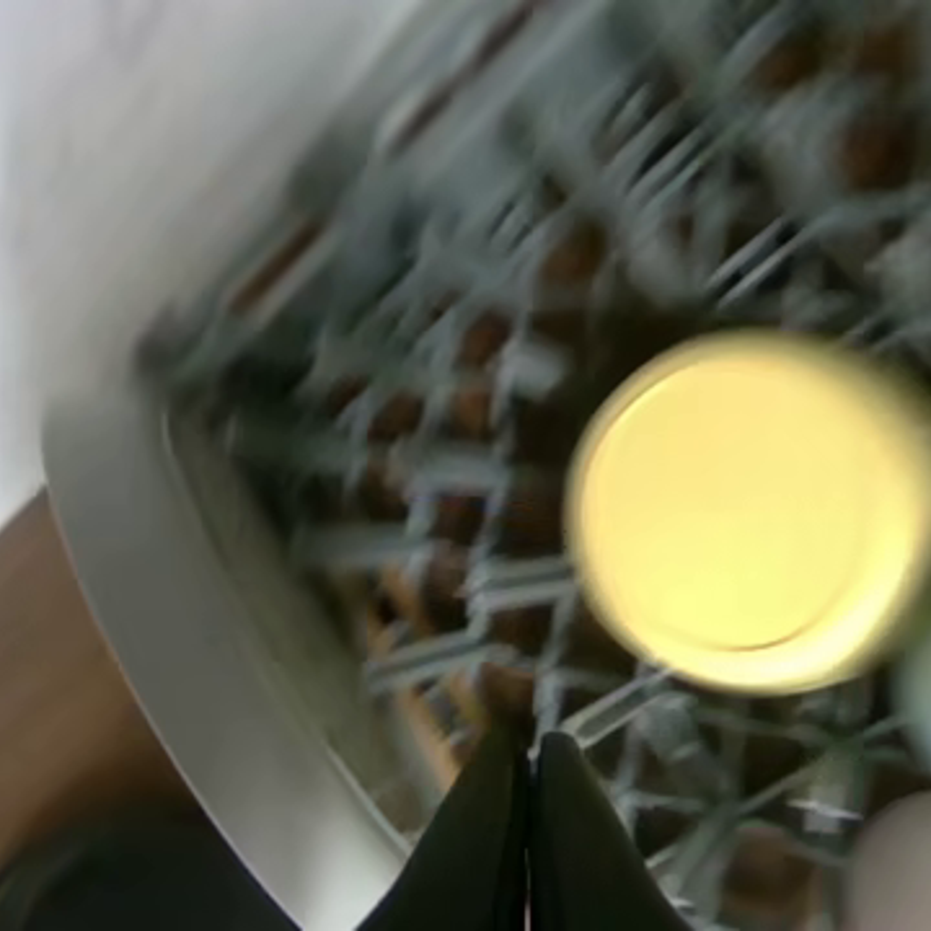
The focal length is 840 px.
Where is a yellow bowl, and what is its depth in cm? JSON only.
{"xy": [766, 482], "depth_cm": 23.7}
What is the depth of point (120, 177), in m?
0.348
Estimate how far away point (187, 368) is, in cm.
36.9
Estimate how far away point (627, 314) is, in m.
0.337
